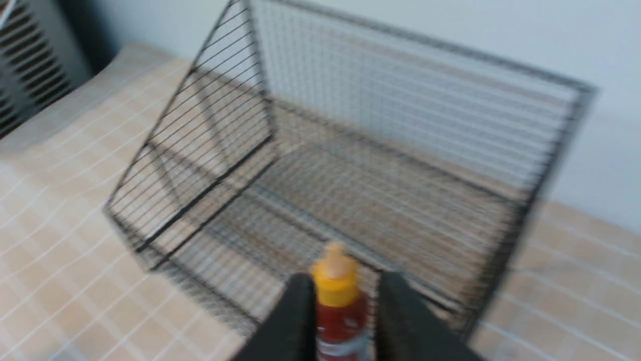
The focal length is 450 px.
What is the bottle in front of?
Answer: The bottle is in front of a dark wire rack.
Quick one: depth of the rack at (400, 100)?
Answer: Its depth is about 60.8 cm.
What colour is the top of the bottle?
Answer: Yellow-orange
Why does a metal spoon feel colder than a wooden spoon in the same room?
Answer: Metal conducts heat away from your hand faster than wood does.
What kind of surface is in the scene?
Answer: It is a light brown surface that looks like wood.
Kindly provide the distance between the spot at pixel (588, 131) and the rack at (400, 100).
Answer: My estimate is 22.5 cm.
